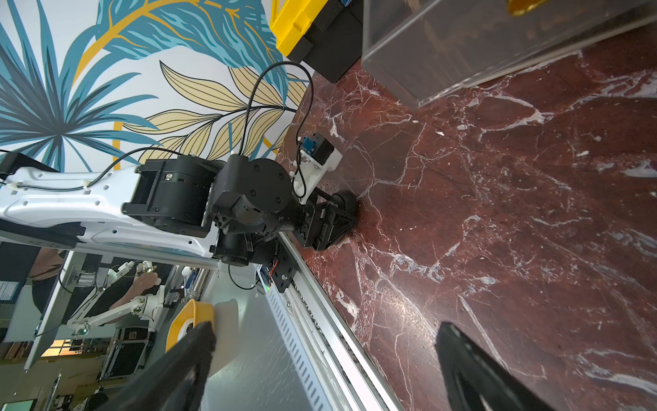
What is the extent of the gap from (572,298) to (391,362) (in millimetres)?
194

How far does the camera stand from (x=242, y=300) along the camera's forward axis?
629 mm

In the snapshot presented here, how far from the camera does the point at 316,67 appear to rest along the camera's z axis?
20.66 inches

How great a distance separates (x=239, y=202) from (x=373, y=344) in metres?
0.251

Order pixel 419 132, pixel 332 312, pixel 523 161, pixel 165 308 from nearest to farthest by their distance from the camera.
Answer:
pixel 523 161
pixel 419 132
pixel 332 312
pixel 165 308

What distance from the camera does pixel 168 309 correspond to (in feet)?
3.963

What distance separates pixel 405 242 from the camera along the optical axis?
320 millimetres

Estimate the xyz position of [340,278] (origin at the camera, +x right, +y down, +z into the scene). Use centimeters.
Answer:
(3.1, 12.1, 39.1)

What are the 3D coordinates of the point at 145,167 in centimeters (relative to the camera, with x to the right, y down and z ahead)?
(-20.8, -3.7, 27.2)

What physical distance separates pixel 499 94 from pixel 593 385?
273mm

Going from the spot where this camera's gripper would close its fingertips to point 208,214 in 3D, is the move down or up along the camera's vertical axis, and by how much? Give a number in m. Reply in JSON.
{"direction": "up", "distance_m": 0.037}

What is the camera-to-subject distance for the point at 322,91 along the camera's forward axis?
0.609m

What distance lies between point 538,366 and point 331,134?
18.16 inches

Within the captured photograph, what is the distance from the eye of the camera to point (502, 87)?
0.919 feet

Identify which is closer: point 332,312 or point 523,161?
point 523,161

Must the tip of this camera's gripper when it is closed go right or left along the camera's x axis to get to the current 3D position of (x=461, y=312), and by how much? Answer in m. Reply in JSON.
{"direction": "right", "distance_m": 0.151}

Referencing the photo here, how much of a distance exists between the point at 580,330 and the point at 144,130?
0.832 meters

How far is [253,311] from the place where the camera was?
1.861ft

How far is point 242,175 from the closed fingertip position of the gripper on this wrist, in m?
0.173

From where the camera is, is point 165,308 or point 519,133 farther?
point 165,308

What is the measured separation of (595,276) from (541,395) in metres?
0.103

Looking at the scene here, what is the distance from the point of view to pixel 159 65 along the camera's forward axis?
0.563 meters

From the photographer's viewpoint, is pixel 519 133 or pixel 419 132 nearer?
pixel 519 133

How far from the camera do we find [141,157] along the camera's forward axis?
61.5 cm

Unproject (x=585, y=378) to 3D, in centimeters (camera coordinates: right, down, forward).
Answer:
(20.5, 12.8, 18.0)

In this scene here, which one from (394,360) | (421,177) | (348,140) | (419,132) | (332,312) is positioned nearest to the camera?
(394,360)

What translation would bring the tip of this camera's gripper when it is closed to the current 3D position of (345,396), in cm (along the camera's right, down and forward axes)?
(3.2, 20.5, 23.0)
